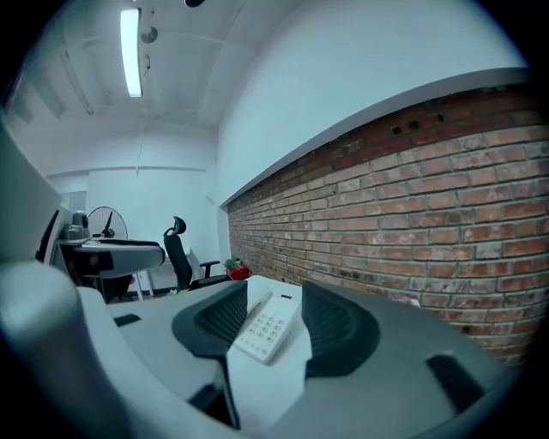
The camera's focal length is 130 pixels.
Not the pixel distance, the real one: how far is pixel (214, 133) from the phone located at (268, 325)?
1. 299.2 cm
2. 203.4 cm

1. 299.2 cm

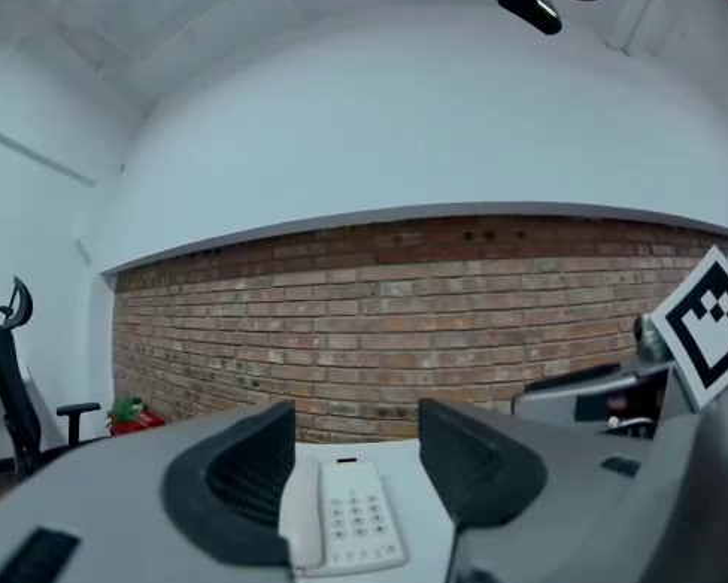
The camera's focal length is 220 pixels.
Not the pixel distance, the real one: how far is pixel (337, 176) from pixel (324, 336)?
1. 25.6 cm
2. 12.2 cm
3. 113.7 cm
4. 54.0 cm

4. 54.0 cm

